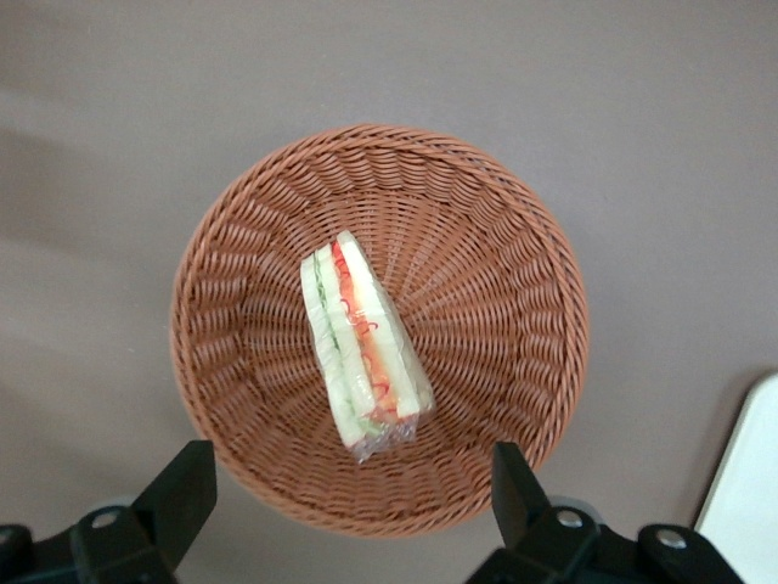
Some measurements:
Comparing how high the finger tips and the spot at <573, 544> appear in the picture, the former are higher.
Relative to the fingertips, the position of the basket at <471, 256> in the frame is higher.
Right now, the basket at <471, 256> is 22 cm from the gripper tips.
